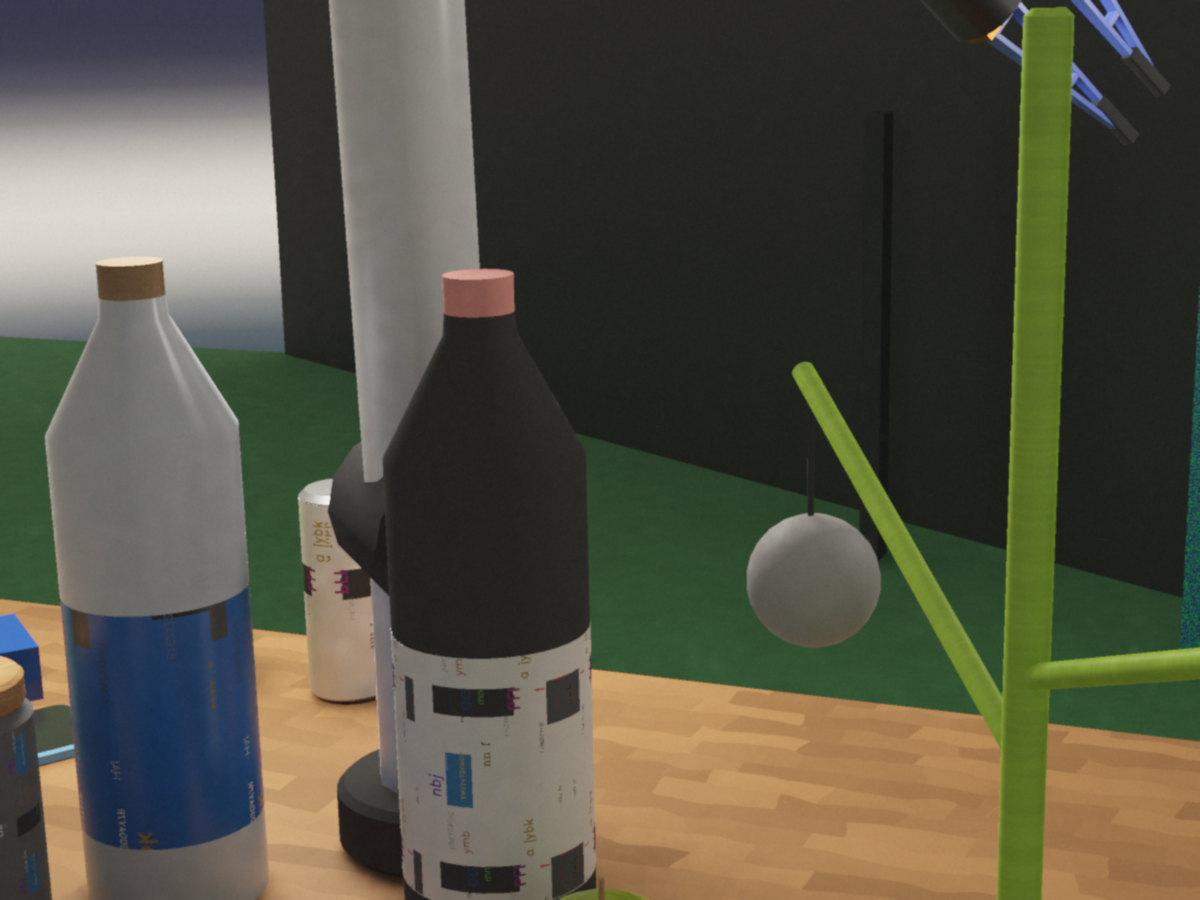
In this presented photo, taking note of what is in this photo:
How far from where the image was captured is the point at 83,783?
0.889 meters

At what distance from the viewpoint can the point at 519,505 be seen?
77.5 centimetres

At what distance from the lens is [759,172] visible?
4185mm

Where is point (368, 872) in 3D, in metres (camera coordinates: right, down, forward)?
(-0.116, 0.212, 0.940)

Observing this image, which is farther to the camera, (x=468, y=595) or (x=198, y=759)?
(x=198, y=759)

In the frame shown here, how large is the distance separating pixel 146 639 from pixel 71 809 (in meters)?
0.216

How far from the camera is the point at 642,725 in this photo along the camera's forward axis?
3.679 ft

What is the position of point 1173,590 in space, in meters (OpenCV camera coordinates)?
(1.066, 0.261, 3.487)

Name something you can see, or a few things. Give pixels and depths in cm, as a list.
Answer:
- ball (813, 580): 65.4 cm

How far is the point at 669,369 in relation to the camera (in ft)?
14.917

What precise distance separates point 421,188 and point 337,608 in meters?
0.361

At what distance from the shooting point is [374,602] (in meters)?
0.935

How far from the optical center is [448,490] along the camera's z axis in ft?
2.531

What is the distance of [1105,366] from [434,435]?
2935 mm

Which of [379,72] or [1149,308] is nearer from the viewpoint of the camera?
[379,72]

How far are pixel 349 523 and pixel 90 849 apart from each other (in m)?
0.198

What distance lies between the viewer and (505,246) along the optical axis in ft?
16.427
